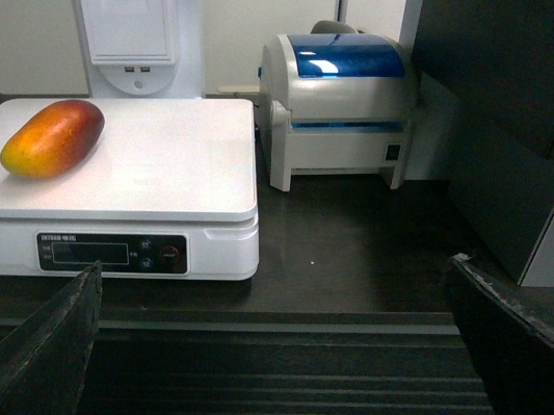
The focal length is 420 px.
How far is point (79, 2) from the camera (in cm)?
58.1
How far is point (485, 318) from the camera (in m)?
0.082
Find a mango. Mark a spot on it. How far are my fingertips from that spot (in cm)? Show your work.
Where the fingertips would meet: at (267, 277), depth ~ 10.1 cm
Mango: at (51, 139), depth ~ 37.6 cm
Ahead = object depth - fingertip depth = 37.6 - 10.1 = 27.5 cm
Right of the fingertips ~ -17.0 cm
Down from the fingertips ~ -6.1 cm
Distance = sqrt(ahead**2 + right**2 + down**2) = sqrt(27.5**2 + (-17.0)**2 + (-6.1)**2) = 32.9 cm
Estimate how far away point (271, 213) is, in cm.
50.5
